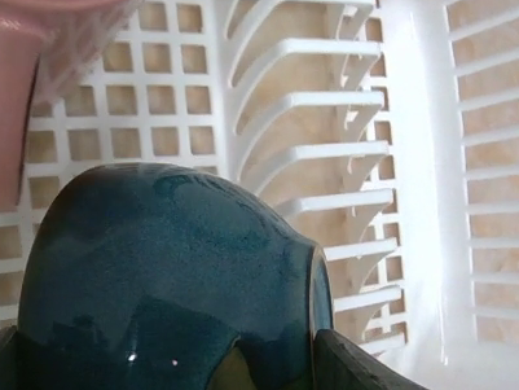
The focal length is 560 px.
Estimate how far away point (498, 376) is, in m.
0.314
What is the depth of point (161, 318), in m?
0.127
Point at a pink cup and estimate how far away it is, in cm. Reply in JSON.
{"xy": [11, 14], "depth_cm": 14.3}
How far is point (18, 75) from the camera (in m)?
0.161
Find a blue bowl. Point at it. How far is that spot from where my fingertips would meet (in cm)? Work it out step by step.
Where the fingertips would meet: at (173, 339), depth ≈ 14.9 cm
Blue bowl: at (177, 303), depth ≈ 12.9 cm
Forward = object depth - fingertip depth = 12.9 - 14.9 = -2.0 cm
Right of the fingertips ≈ 0.2 cm
Down from the fingertips ≈ -1.1 cm
Distance = √(forward² + right² + down²) = √((-2.0)² + 0.2² + (-1.1)²) = 2.3 cm
